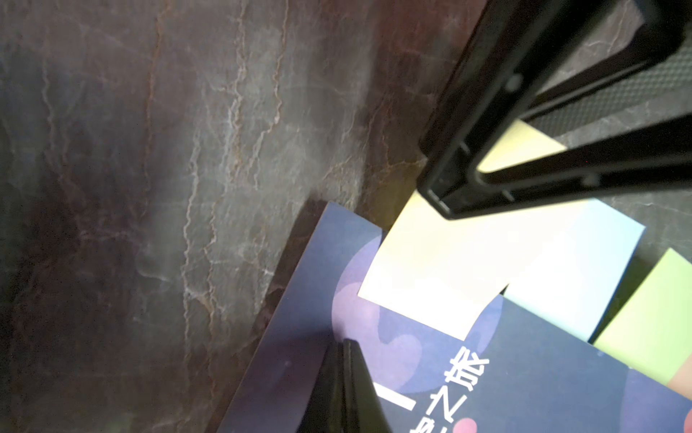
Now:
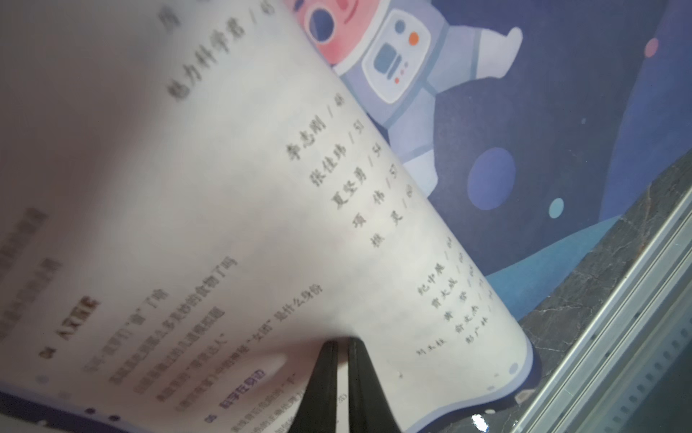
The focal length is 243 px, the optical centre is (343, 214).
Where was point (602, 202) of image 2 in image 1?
out of view
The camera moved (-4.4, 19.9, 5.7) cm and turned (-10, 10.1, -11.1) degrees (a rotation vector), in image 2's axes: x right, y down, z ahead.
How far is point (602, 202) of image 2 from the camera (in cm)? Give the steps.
Same point in image 1: out of view, so can't triangulate
Depth by eye ≈ 13.5 cm
